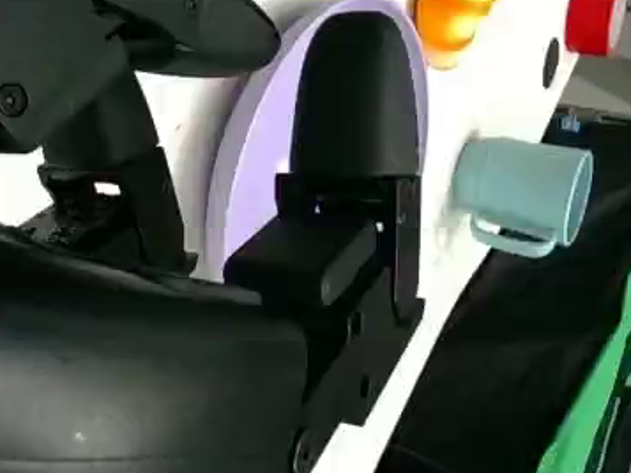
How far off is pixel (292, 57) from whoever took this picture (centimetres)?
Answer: ~29.8 centimetres
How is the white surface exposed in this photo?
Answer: It is very bright and looks washed out in places.
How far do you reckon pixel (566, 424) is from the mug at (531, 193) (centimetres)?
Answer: ~48.3 centimetres
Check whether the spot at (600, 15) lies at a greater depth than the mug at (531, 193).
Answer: yes
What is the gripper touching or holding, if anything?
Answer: It seems to be at the rim of a light purple plate
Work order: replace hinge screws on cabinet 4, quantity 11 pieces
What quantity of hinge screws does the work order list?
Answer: 11 pieces
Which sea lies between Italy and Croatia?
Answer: The Adriatic Sea lies between Italy and Croatia.
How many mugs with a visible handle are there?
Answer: One
